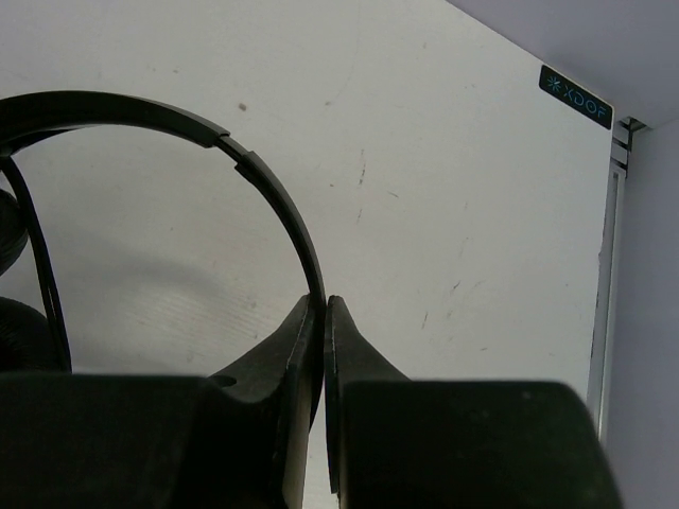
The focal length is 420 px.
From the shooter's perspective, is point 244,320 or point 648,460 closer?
point 244,320

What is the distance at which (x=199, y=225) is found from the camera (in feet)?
0.99

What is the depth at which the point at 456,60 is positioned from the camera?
16.47 inches

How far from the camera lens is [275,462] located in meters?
0.07

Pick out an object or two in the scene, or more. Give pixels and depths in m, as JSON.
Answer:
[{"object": "small dark label reading XDOF", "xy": [573, 95], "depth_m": 0.470}, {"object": "thin black headband", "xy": [242, 161], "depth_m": 0.113}]

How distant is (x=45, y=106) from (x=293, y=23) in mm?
307

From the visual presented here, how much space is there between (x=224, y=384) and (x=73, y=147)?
28.4cm

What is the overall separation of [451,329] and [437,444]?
0.34 meters

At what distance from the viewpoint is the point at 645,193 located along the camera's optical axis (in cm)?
48.6

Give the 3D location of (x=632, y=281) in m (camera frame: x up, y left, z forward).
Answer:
(-0.023, -0.329, 0.461)

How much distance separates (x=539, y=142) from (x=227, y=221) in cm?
33.5

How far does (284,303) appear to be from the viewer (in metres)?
0.31

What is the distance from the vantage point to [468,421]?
0.03m

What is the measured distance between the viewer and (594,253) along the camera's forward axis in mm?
434

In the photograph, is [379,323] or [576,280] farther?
[576,280]

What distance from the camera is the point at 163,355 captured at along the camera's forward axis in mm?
279

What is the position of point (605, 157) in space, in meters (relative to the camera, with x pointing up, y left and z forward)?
(0.118, -0.303, 0.469)

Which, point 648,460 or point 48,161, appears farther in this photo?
point 648,460
